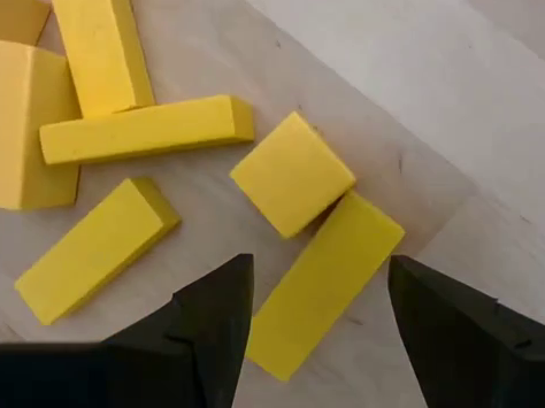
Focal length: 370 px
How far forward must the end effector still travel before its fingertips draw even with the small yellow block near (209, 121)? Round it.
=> 0.03 m
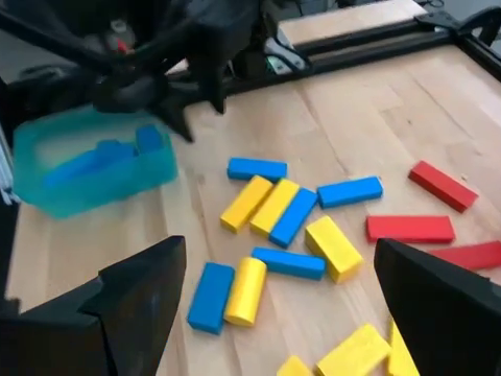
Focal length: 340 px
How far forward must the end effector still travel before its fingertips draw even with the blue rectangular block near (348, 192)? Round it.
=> 0.28 m
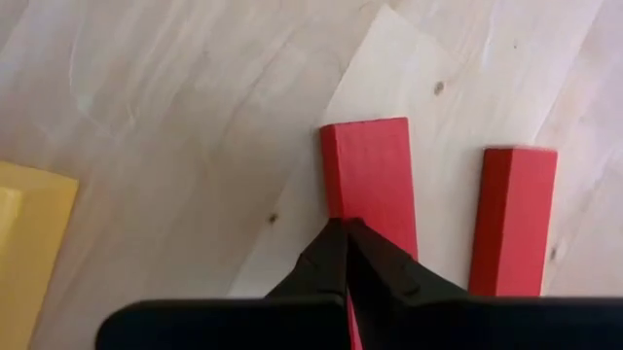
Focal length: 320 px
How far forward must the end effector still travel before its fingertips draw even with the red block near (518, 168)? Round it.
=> 0.01 m
